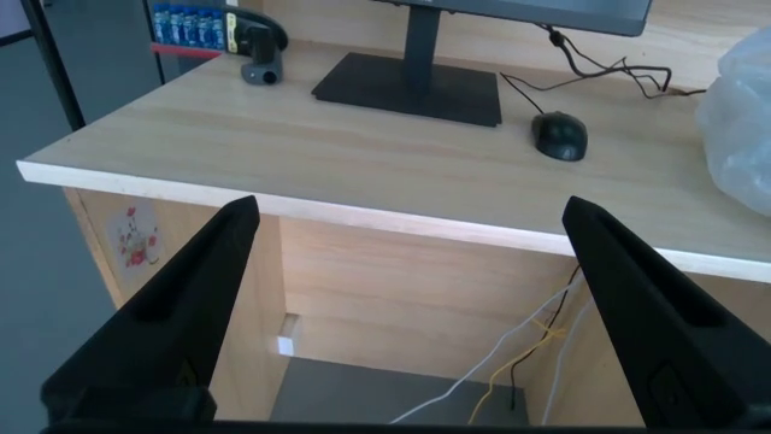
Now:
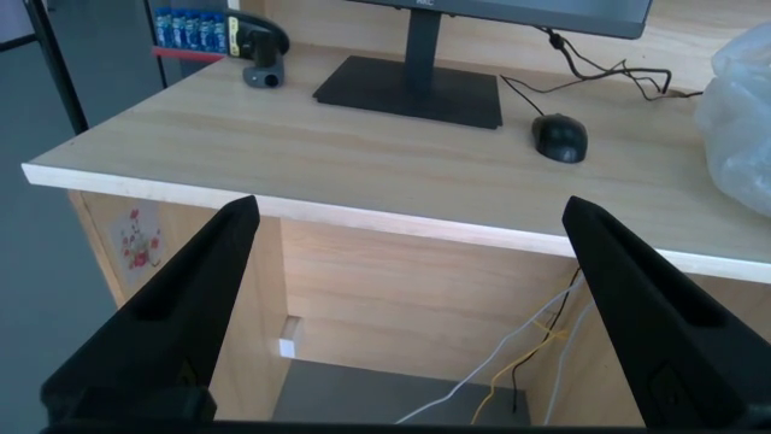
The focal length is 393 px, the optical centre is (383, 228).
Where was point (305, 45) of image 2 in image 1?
[303, 41]
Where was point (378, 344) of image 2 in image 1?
[377, 342]
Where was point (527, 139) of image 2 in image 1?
[526, 137]
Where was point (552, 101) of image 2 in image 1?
[551, 99]
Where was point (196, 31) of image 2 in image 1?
[195, 28]
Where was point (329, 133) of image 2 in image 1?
[328, 130]
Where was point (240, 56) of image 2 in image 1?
[238, 52]
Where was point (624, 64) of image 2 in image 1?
[624, 62]
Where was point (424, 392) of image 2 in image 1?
[422, 390]
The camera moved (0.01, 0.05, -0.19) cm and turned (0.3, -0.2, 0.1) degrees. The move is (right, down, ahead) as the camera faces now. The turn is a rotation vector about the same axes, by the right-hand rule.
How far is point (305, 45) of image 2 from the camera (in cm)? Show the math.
Same point in image 1: (303, 41)
Lens distortion: small
Without the rotation = (303, 41) rotated by (-0.3, 0.2, -0.1) degrees = (304, 44)
Parallax in x = 304 − 305 = -1 px, too small to triangulate
Depth ≈ 62.6 cm
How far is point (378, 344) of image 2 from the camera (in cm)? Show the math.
Same point in image 1: (377, 342)
Lens distortion: small
Without the rotation = (377, 342) rotated by (-0.3, 0.2, -0.1) degrees = (379, 344)
Parallax in x = 379 − 378 = 1 px, too small to triangulate
Depth ≈ 104.5 cm
